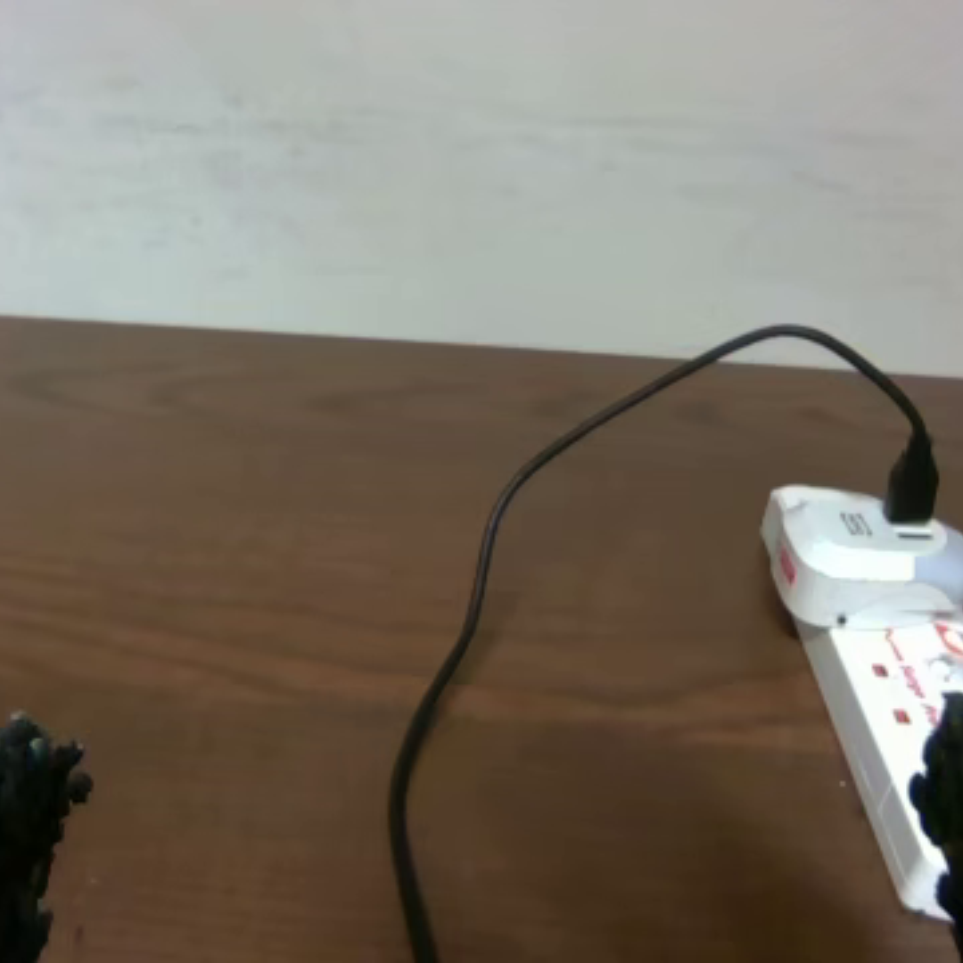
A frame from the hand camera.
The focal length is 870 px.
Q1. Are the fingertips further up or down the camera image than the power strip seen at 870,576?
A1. down

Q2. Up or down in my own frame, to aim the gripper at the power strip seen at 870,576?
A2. down

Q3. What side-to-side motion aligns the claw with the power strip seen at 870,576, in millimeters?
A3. right 146

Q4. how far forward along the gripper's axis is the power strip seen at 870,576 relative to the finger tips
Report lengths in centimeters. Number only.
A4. 20.3

